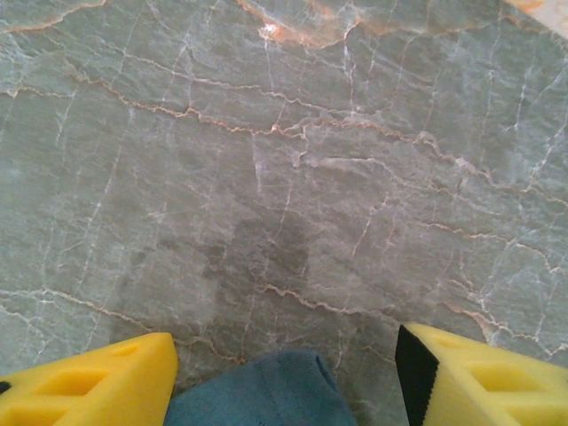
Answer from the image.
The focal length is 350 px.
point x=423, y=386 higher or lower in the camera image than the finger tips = lower
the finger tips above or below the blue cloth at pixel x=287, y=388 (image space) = above
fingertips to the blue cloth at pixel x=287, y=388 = 1.3 cm
